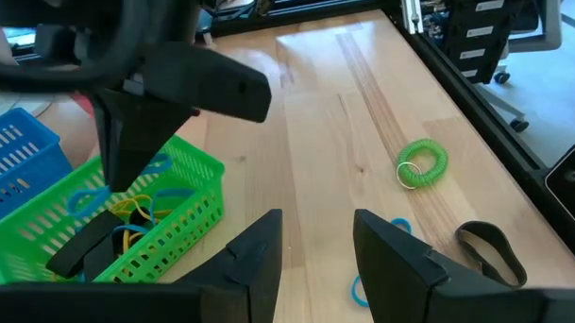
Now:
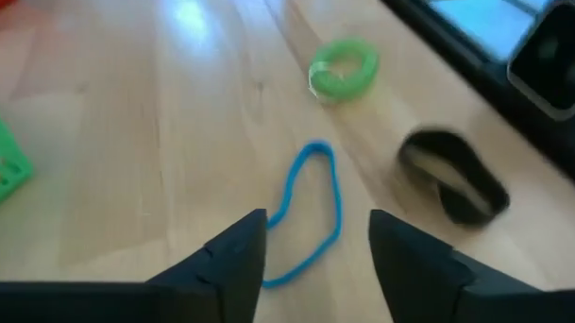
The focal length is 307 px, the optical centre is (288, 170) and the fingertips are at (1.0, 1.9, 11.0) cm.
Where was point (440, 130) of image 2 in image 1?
[487, 222]
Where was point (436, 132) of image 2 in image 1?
[483, 225]
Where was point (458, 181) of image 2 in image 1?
[495, 260]
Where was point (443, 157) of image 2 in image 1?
[487, 242]
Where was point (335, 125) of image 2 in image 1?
[413, 205]
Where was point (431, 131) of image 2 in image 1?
[479, 224]
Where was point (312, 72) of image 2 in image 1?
[399, 165]
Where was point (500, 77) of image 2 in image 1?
[542, 185]
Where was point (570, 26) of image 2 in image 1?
out of view
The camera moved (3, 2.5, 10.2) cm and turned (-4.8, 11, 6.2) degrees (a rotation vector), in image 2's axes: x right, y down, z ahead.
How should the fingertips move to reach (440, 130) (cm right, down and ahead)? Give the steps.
In image 1: (487, 222)
Lens distortion: small
Without the rotation = (487, 222) rotated by (4.8, -11, -6.2) degrees = (413, 176)
Disparity in y = 176 − 130 = 46 px
Pixels from centre = 176 − 170 = 6 px
Depth = (focal length × move down − pixels from centre × move ahead) ÷ disparity = (307 × 2.5 − 6 × 10.2) ÷ 46 = (767.5 − 61.2) ÷ 46 = 706.3 ÷ 46 = 15.4 cm
Right of the camera = (x − centre x) × depth ÷ focal length = (440 − 288) × 15.4 ÷ 307 = 7.6 cm
Down from the camera = (y − centre y) × depth ÷ focal length = (130 − 170) × 15.4 ÷ 307 = -2.0 cm
From the fingertips = (right, down, depth) − fingertips = (7.6, -2.0, 15.4) − (1.0, 1.9, 11.0) = (6.6, -3.9, 4.4) cm
Is that point where the fingertips would close? no
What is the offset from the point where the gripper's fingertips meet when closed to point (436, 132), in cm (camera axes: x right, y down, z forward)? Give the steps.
In image 1: (483, 225)
Lens distortion: small
Without the rotation = (483, 225) rotated by (4.8, -11, -6.2) degrees = (410, 179)
Disparity in y = 179 − 132 = 47 px
Pixels from centre = 179 − 170 = 9 px
Depth = (focal length × move down − pixels from centre × move ahead) ÷ disparity = (307 × 2.5 − 9 × 10.2) ÷ 47 = (767.5 − 91.8) ÷ 47 = 675.7 ÷ 47 = 14.4 cm
Right of the camera = (x − centre x) × depth ÷ focal length = (436 − 288) × 14.4 ÷ 307 = 6.9 cm
Down from the camera = (y − centre y) × depth ÷ focal length = (132 − 170) × 14.4 ÷ 307 = -1.8 cm
From the fingertips = (right, down, depth) − fingertips = (6.9, -1.8, 14.4) − (1.0, 1.9, 11.0) = (5.9, -3.7, 3.4) cm
Is that point where the fingertips would close? no
